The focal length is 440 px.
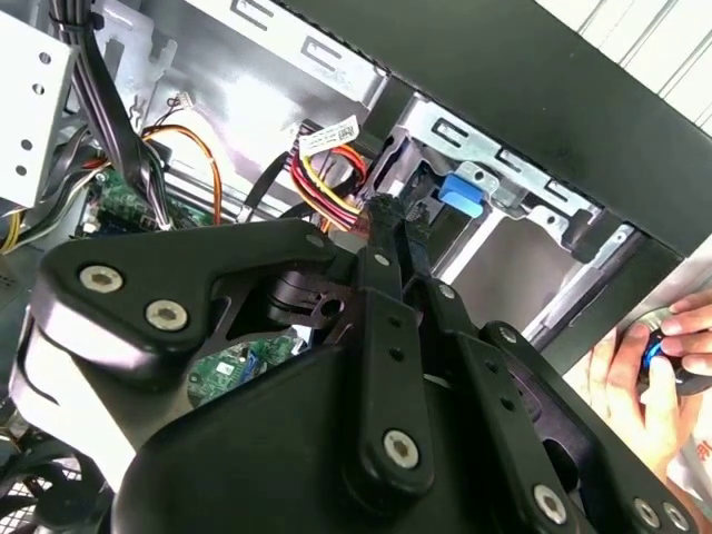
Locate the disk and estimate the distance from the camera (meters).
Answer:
[461,194], 0.159 meters

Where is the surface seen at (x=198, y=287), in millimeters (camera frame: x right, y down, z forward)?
(-28, 4, 79)

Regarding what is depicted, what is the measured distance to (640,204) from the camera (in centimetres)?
15.1

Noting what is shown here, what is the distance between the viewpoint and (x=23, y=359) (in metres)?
0.075

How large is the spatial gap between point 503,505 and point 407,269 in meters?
0.081

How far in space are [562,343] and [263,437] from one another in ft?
0.503

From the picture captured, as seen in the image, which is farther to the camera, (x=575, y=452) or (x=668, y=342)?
(x=668, y=342)

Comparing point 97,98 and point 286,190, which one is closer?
point 97,98

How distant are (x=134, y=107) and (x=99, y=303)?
21.0 centimetres

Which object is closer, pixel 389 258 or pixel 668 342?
pixel 389 258

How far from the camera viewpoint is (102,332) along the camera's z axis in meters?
0.065

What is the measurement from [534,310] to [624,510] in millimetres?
127

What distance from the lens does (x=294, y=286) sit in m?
0.109

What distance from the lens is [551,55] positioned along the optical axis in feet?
0.416

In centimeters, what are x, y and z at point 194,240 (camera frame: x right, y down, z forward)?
(-3.3, -0.5, 9.0)

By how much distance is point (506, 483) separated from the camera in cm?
6.6

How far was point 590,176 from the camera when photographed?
14.5 centimetres

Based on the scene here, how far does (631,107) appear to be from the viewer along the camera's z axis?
0.135m
